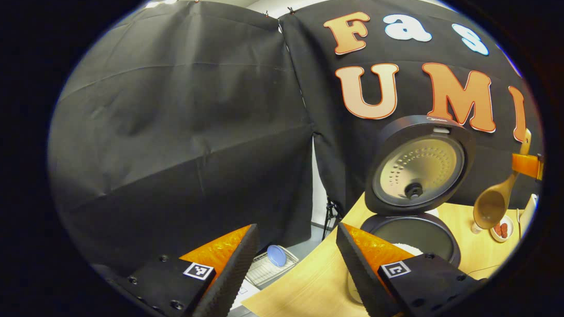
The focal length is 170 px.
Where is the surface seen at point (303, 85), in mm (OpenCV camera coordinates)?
(131, -540, 968)

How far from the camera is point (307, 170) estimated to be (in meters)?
1.074

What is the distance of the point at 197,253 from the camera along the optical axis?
8.6 centimetres

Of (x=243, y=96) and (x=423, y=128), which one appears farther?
(x=243, y=96)

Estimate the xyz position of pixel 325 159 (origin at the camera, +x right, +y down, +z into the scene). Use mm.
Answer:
(291, 5, 1072)

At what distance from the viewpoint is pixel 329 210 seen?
1.234 metres

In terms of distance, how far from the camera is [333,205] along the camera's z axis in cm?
121.1

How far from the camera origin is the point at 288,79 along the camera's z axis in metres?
0.905

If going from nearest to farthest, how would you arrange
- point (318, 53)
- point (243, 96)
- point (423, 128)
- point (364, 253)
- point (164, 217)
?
1. point (364, 253)
2. point (423, 128)
3. point (164, 217)
4. point (243, 96)
5. point (318, 53)

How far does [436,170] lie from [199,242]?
816 millimetres

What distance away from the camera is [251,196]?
2.423 feet

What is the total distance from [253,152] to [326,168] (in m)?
0.584

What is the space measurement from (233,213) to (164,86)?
636mm

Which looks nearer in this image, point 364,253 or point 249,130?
point 364,253

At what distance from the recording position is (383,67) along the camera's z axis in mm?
560

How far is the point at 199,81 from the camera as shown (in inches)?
20.42

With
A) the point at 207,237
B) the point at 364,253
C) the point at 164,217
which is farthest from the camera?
the point at 207,237

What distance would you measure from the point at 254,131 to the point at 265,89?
0.268m

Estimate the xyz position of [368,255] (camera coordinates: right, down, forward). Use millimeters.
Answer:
(56, 73, 80)

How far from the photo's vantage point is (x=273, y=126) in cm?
81.0

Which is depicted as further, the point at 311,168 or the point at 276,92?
the point at 311,168

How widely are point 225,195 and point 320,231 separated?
1119 millimetres

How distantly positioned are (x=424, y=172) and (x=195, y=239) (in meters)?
0.780
